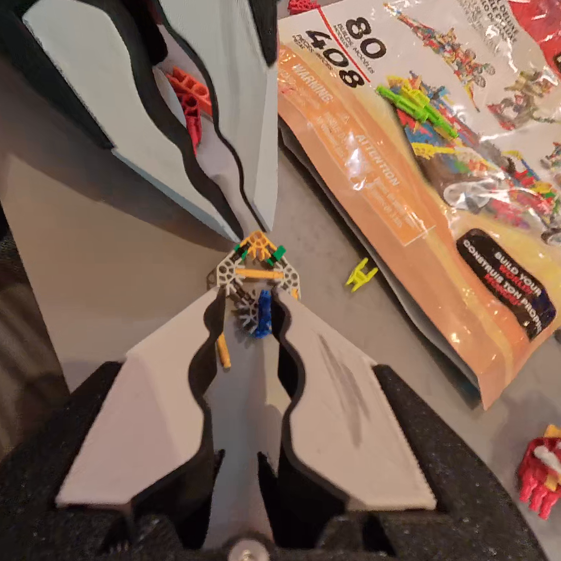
Compared to the surface at (x=319, y=452), how much farther from the lens is the surface at (x=480, y=453)? Roughly is fine.
About 5 inches.
Camera distance of the surface at (x=452, y=175)? Roughly is fine.
About 10 inches.
how far apart the surface at (x=533, y=333) and the surface at (x=480, y=453)
Roughly is fine.
About 3 inches.
